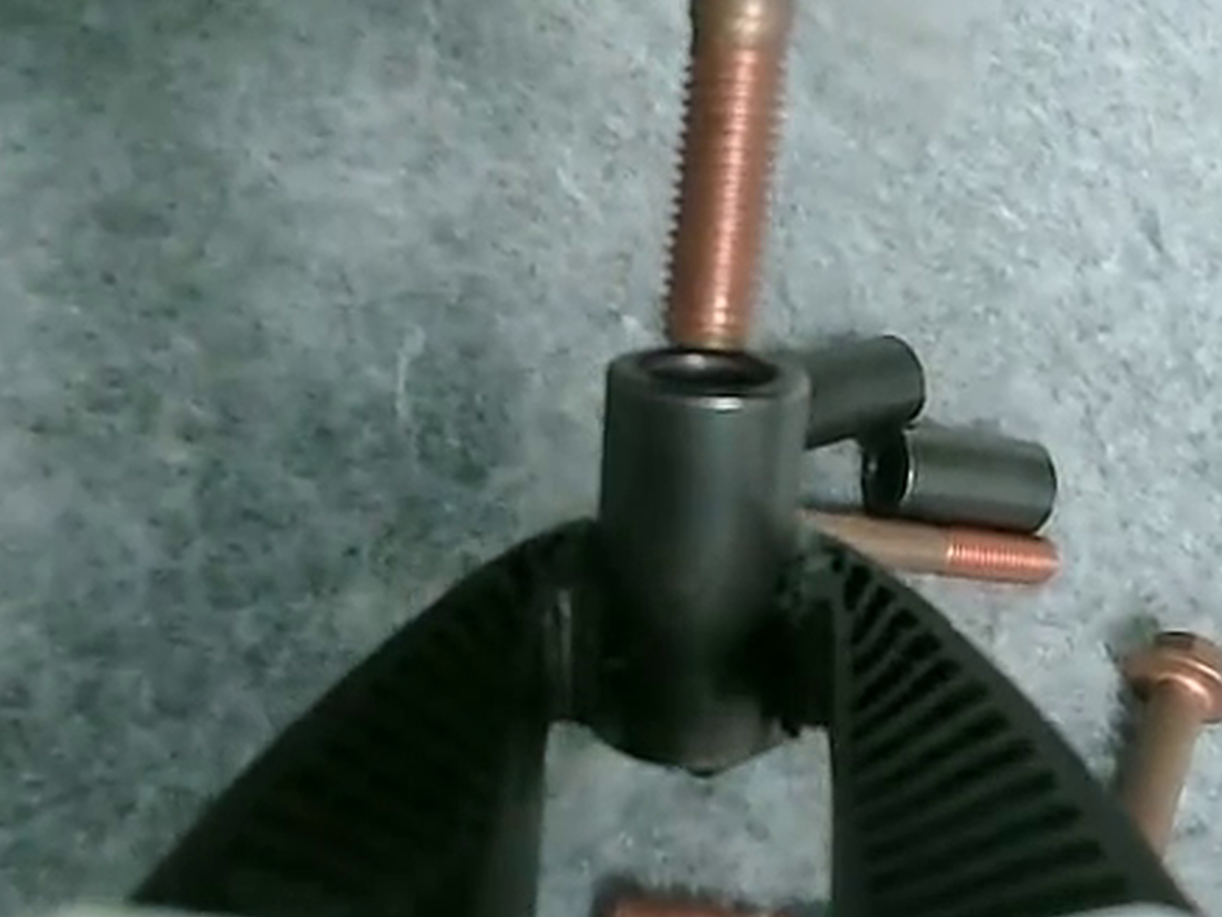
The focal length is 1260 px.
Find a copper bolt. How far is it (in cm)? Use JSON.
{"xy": [1178, 669], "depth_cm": 22.8}
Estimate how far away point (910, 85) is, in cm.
30.9
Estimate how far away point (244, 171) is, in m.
0.209
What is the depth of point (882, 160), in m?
0.288
